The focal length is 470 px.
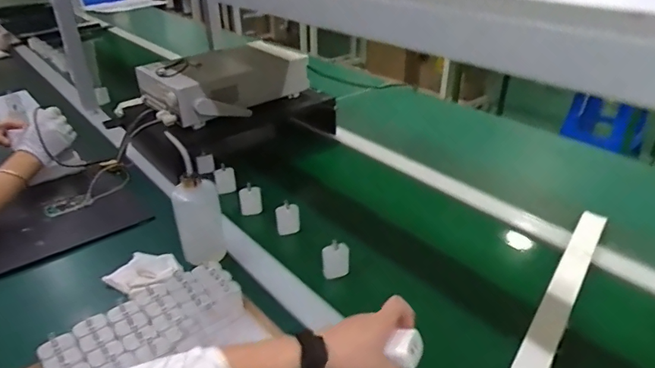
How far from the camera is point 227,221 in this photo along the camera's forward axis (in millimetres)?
869

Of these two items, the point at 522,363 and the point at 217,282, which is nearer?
the point at 522,363

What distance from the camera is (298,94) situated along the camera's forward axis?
1.168 metres

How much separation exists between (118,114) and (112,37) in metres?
1.070

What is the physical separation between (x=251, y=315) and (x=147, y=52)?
1783 millimetres

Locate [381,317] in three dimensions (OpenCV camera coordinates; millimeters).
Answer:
(59, 147, 516)

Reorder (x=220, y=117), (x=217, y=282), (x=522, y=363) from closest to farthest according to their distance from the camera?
(x=522, y=363), (x=217, y=282), (x=220, y=117)

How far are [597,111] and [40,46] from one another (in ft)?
9.121

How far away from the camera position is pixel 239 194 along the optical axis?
0.947m

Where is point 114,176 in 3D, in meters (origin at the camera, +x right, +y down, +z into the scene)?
(-0.459, -0.016, 1.010)

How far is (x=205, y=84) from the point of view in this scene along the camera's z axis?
0.996 meters

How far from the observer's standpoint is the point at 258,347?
457mm

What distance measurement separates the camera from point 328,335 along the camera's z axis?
491 millimetres

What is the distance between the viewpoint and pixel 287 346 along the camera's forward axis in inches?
18.23

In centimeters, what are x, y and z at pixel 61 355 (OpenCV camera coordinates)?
(-32.8, 21.2, 57.9)

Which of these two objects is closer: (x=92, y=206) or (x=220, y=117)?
(x=92, y=206)

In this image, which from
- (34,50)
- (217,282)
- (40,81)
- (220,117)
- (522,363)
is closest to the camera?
(522,363)

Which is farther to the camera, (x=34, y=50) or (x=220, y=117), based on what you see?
(x=34, y=50)

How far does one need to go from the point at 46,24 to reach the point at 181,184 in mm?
1918

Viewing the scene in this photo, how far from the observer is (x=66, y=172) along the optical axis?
1.037 meters

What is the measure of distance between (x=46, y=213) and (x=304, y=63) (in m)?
0.635

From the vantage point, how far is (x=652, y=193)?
3.524ft

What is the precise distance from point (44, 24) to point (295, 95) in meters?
1.665
